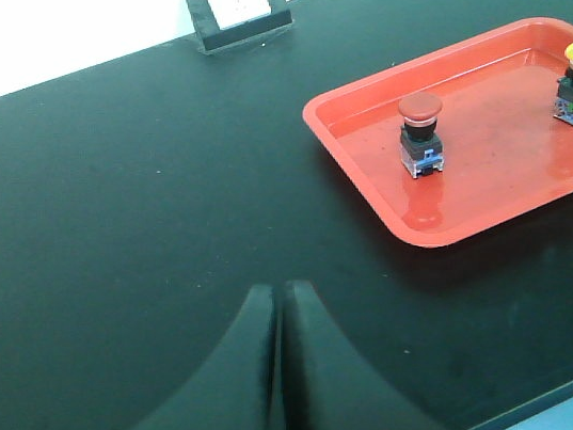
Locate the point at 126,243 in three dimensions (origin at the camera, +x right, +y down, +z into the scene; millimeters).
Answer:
(-159, 28, 526)

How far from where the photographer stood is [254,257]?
481mm

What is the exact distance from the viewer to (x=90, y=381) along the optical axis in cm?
42.0

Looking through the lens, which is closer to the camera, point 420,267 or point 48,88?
point 420,267

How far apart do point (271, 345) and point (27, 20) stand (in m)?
0.848

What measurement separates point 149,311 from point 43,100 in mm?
486

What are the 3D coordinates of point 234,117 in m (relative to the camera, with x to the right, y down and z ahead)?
(-0.066, -0.123, 0.659)

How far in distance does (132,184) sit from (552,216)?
426 millimetres

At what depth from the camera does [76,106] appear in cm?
75.9

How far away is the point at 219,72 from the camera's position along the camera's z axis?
0.754 meters

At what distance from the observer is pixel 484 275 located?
0.421 m

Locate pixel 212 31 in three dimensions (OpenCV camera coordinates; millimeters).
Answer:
(-113, -282, 795)

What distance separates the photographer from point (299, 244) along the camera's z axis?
0.481m

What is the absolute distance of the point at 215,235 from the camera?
0.512 meters

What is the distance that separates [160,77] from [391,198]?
44.3 centimetres

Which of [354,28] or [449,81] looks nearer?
[449,81]

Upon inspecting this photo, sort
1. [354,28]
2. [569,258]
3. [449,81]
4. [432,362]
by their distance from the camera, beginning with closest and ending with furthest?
[432,362], [569,258], [449,81], [354,28]

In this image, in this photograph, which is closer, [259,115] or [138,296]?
[138,296]

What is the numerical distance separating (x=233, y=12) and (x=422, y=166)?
45.7 centimetres

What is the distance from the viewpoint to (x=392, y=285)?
1.412ft

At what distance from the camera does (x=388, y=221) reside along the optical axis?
1.437ft

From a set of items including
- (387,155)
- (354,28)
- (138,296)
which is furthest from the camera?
(354,28)
